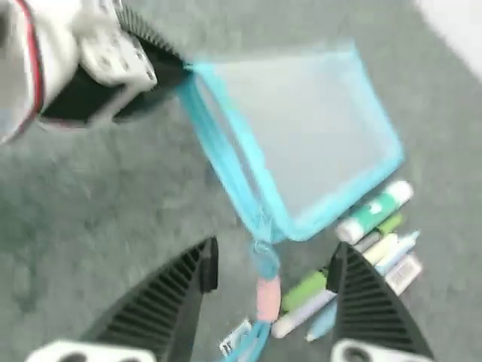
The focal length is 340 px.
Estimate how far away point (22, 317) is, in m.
0.221
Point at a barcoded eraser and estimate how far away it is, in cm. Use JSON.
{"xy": [405, 271], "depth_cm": 29.4}
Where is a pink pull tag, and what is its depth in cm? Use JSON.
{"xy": [268, 289], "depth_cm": 26.3}
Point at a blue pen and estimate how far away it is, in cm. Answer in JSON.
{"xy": [325, 320], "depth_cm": 26.8}
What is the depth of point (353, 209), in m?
0.302
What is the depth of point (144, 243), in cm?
25.0
